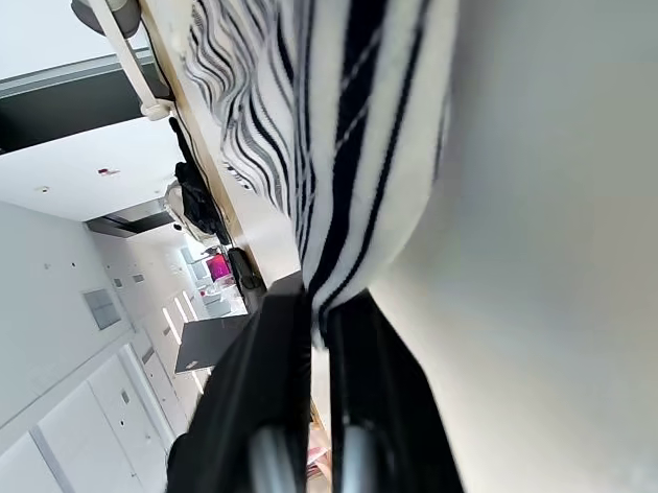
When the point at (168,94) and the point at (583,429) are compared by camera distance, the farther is the point at (168,94).
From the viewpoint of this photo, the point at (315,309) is 8 centimetres away.
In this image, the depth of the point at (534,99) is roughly 4 centimetres.
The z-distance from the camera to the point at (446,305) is 8 centimetres.
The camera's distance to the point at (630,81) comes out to 4 centimetres.
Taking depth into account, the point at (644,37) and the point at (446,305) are 6 centimetres apart.
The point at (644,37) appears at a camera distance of 3 centimetres.
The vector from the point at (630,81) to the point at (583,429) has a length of 6 centimetres.
